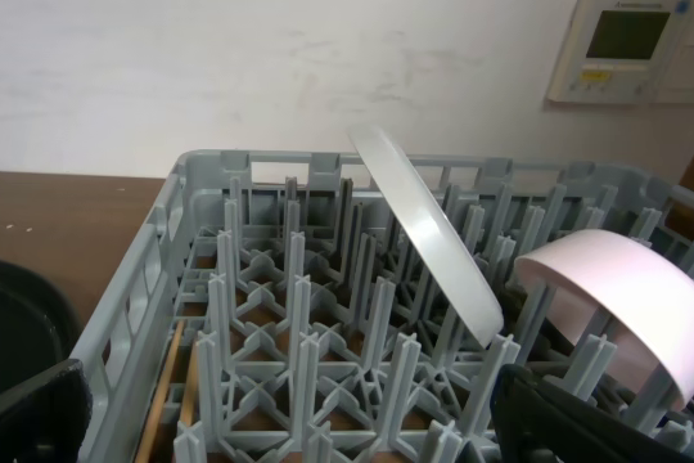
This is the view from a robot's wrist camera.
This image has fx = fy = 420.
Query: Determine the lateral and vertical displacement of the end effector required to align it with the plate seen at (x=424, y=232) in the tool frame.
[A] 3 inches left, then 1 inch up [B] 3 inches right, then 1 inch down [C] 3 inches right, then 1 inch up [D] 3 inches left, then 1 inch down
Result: [B] 3 inches right, then 1 inch down
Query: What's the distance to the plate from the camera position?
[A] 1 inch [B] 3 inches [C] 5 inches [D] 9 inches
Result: [D] 9 inches
